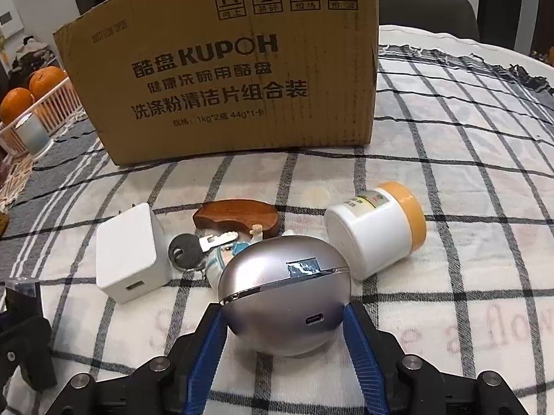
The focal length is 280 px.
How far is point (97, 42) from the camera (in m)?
0.129
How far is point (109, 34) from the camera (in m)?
0.126
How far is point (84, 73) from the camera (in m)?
0.148
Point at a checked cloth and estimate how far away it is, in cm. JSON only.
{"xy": [486, 287], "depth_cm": 13.2}
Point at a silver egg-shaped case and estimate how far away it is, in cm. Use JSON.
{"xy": [284, 301], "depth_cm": 9.8}
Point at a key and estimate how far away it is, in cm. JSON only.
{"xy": [187, 249], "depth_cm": 16.3}
